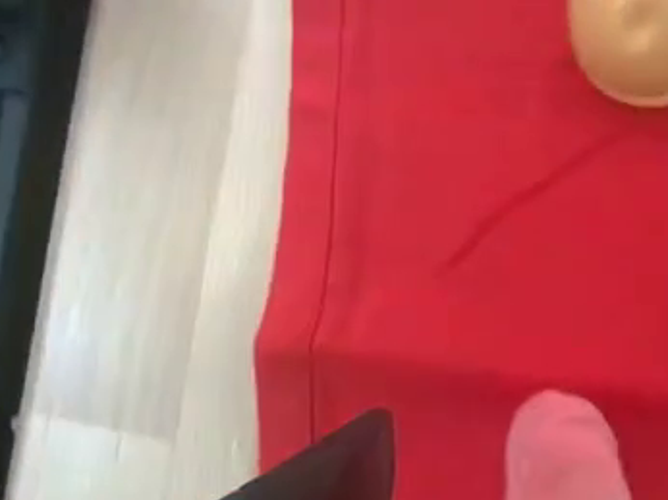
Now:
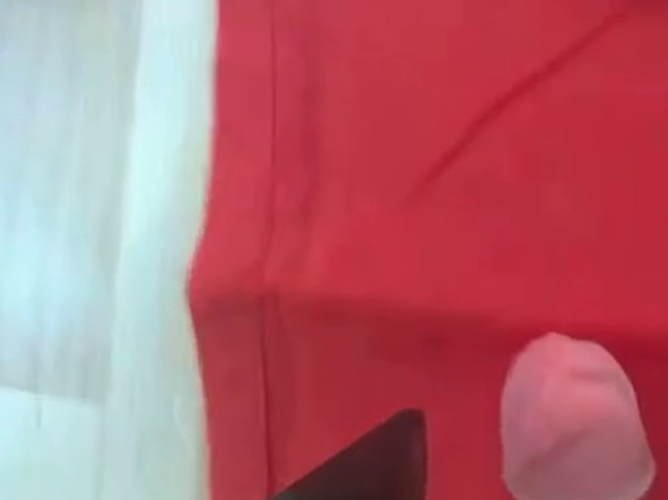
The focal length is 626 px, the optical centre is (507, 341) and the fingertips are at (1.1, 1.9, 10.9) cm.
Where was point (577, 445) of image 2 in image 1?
[567, 478]
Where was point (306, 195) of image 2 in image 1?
[353, 273]
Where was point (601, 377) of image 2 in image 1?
[589, 423]
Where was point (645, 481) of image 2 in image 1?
out of view
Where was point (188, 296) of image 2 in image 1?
[253, 350]
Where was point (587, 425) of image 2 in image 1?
[576, 462]
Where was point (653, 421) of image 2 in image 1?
[631, 463]
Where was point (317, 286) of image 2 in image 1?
[359, 345]
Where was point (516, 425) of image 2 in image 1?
[517, 462]
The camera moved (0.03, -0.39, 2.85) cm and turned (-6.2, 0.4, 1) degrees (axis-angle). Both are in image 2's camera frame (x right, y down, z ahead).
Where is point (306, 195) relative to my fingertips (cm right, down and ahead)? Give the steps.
Match in image 1: (353, 273)
Lens distortion: small
With the camera's turn undone = (353, 273) rotated by (6.2, -0.4, -1) degrees = (344, 206)
Parallax in x = 344 - 306 = 38 px
Pixels from centre = 344 - 507 = -163 px
Depth = (focal length * move right - pixels from centre * move ahead) / parallax = (626 * 0.03 - (-163) * 2.85) / 38 = (18.78 - (-464.55)) / 38 = 483.33 / 38 = 12.7 cm
Right of the camera = (x - centre x) * depth / focal length = (306 - 507) * 12.7 / 626 = -4.1 cm
Down from the camera = (y - centre y) * depth / focal length = (195 - 341) * 12.7 / 626 = -3.0 cm
From the fingertips = (right, down, depth) - fingertips = (-4.1, -3.0, 12.7) - (1.1, 1.9, 10.9) = (-5.2, -4.9, 1.8) cm
Would the fingertips close on that exact spot? no
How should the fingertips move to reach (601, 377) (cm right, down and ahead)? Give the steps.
Match in image 1: (589, 423)
Lens distortion: small
With the camera's turn undone = (589, 423) rotated by (6.2, -0.4, -1) degrees = (585, 353)
Parallax in y = 353 - 377 = -24 px
Pixels from centre = 353 - 341 = 12 px
Depth = (focal length * move down - pixels from centre * move ahead) / parallax = (626 * (-0.39) - 12 * 2.85) / (-24) = (-244.14 - 34.2) / (-24) = -278.34 / (-24) = 11.6 cm
Right of the camera = (x - centre x) * depth / focal length = (601 - 507) * 11.6 / 626 = 1.7 cm
Down from the camera = (y - centre y) * depth / focal length = (377 - 341) * 11.6 / 626 = 0.7 cm
From the fingertips = (right, down, depth) - fingertips = (1.7, 0.7, 11.6) - (1.1, 1.9, 10.9) = (0.6, -1.2, 0.7) cm
Would the fingertips close on that exact spot? maybe
